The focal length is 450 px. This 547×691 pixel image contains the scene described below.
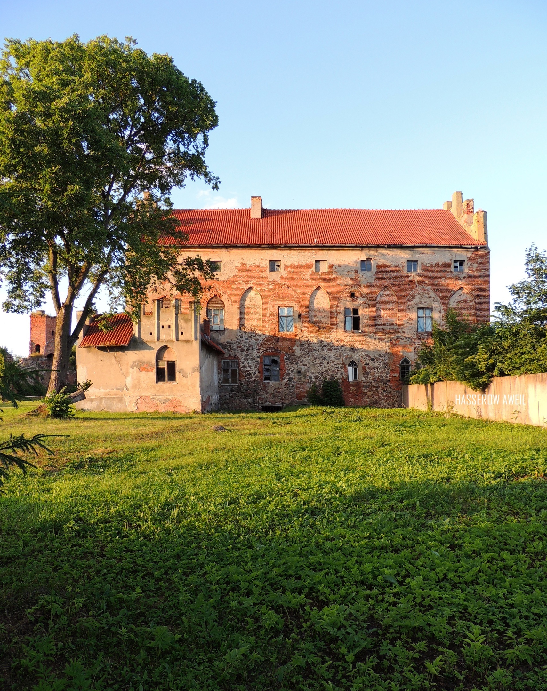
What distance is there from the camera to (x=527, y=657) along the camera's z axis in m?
3.38

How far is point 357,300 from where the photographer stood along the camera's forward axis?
28875mm

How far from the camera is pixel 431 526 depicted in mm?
5645

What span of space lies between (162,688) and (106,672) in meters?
0.45

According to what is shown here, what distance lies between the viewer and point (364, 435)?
1233 centimetres

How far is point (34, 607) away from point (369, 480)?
5.20 meters

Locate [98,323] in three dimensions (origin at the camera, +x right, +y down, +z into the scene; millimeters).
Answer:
(-8705, -1076, 22500)

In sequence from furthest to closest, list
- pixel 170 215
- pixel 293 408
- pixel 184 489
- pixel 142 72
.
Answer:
pixel 293 408, pixel 170 215, pixel 142 72, pixel 184 489

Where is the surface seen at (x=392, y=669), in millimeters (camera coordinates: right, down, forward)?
(888, 2418, 3367)

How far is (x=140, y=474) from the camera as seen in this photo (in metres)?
8.41

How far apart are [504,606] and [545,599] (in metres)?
0.40

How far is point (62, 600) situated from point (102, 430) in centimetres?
1050

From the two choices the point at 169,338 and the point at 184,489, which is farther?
the point at 169,338

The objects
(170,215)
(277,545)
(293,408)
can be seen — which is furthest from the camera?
(293,408)

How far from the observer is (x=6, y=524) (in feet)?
18.7

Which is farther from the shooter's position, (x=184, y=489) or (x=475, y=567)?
(x=184, y=489)

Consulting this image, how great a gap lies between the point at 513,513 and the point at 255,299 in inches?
933

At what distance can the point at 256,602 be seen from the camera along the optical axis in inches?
160

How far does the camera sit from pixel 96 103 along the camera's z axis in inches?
658

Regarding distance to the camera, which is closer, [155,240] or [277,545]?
[277,545]

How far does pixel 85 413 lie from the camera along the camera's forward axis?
20656 mm

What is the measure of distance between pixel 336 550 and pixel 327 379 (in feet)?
75.7

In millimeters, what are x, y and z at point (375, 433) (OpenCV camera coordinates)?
(2877, 2483, 12766)
